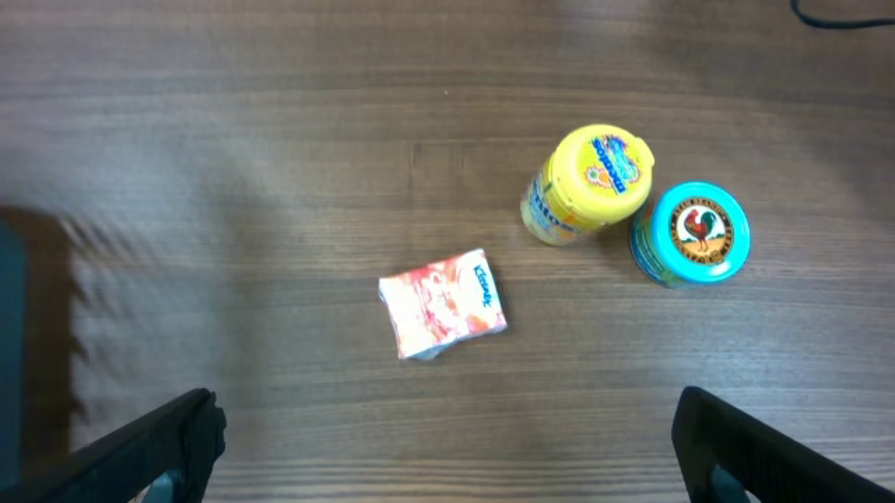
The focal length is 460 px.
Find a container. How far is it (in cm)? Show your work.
Location: (589, 187)
Endpoints: (550, 158), (626, 217)
Size in the image = sqrt((626 - 550)^2 + (217 - 158)^2) = 96 px
Real size ≈ 5.4 cm
Distance = focal length * real size / size in the image = 460 * 5.4 / 96 = 25.9 cm
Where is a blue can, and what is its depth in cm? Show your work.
Location: (691, 236)
Endpoints: (631, 240), (748, 227)
Size in the image = sqrt((748 - 631)^2 + (240 - 227)^2) = 118 px
Real size ≈ 7.9 cm
Distance = focal length * real size / size in the image = 460 * 7.9 / 118 = 30.8 cm
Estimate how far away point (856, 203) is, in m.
0.369
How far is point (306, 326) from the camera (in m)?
0.305
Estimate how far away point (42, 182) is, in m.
0.304
